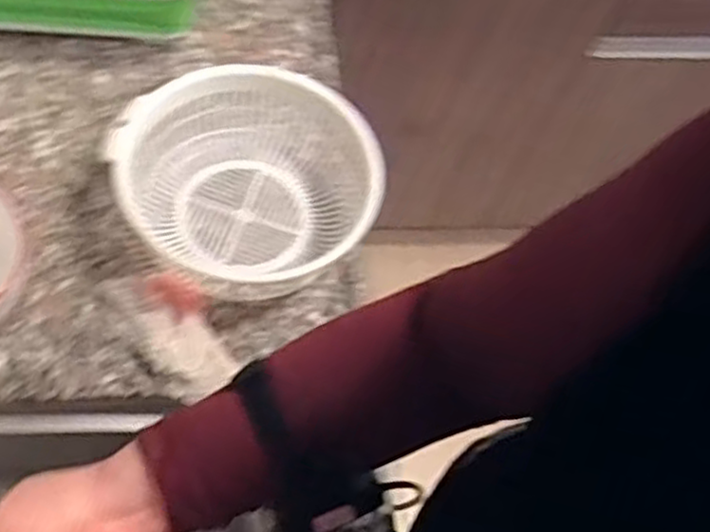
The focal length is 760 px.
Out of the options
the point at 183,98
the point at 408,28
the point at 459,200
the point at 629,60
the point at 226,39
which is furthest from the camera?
the point at 459,200

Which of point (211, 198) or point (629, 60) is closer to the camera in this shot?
point (211, 198)

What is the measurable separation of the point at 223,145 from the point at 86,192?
5.19 inches

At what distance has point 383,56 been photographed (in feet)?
3.631

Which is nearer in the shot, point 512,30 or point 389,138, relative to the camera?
point 512,30

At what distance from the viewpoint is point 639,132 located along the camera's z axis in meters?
1.323

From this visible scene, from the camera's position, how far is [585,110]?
1.277 meters

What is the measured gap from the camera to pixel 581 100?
1.260 meters

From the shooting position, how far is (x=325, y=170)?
27.58 inches

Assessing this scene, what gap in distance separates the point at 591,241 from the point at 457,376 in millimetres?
96

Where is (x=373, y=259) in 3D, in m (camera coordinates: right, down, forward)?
(0.035, -0.014, 1.630)

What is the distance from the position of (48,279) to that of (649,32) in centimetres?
93.5

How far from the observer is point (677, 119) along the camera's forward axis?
131.8 cm

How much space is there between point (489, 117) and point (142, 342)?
0.831m

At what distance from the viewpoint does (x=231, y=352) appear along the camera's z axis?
59.7 cm

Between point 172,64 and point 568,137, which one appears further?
point 568,137

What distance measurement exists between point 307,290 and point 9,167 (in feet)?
0.955

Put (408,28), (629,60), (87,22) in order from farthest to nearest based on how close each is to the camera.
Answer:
1. (629,60)
2. (408,28)
3. (87,22)

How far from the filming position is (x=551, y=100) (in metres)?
1.249

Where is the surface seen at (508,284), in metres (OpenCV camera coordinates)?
(0.072, 0.009, 0.379)

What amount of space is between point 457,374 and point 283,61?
46.8 cm

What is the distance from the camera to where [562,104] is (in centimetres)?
126.3

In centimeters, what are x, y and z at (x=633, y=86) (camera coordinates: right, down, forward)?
(42.3, -27.7, 125.1)
